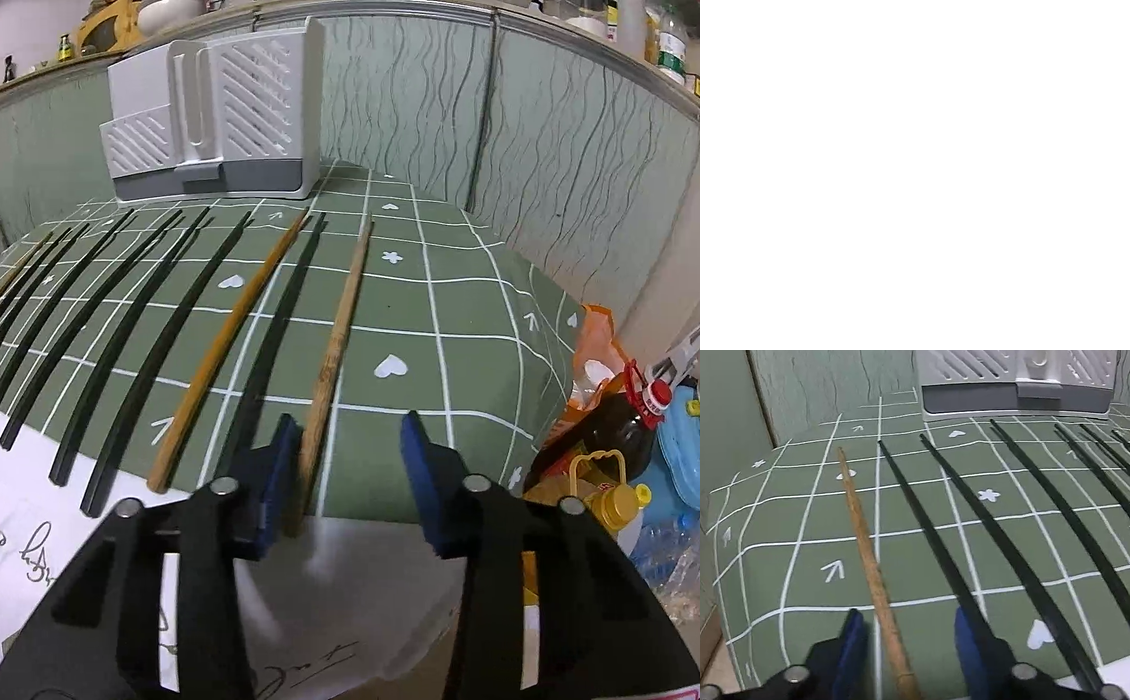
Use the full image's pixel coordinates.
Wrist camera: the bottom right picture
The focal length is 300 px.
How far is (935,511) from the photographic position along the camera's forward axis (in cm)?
18.7

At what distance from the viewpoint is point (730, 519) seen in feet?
0.676

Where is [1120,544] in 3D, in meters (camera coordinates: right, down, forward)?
(0.126, 0.010, 0.153)

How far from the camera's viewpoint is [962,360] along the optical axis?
267mm

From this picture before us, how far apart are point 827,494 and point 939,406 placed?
0.161 metres

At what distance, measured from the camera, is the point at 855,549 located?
16.7 centimetres

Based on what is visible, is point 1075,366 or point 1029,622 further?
point 1075,366

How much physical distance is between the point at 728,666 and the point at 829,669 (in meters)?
0.696

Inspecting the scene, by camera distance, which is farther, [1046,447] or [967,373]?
[967,373]

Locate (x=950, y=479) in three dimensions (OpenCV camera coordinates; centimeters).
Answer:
(2.6, -3.3, 21.4)

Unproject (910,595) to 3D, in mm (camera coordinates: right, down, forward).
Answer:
(-2, 33, 141)

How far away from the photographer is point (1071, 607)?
5.02 inches

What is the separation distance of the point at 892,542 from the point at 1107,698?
0.438 feet

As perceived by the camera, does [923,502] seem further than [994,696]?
Yes

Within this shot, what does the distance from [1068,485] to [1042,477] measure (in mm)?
20

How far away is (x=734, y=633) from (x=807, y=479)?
133 mm

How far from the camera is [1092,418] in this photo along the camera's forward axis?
30.9 centimetres

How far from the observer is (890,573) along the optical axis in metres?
0.152

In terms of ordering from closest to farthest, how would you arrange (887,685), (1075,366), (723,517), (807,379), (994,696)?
(994,696), (887,685), (723,517), (1075,366), (807,379)

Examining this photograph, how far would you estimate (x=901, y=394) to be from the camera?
0.399 metres

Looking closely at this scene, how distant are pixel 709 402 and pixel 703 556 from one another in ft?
1.168

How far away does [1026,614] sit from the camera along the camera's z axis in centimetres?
12.7

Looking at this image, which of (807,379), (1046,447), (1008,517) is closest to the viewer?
(1008,517)
